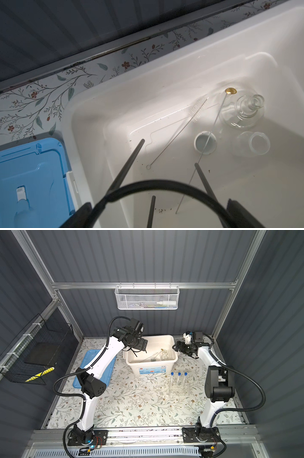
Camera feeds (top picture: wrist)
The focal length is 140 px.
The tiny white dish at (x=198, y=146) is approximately four centimetres in width.
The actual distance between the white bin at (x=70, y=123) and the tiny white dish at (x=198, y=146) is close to twenty-two centimetres.
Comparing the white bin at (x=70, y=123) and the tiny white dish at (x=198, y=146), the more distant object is the tiny white dish.
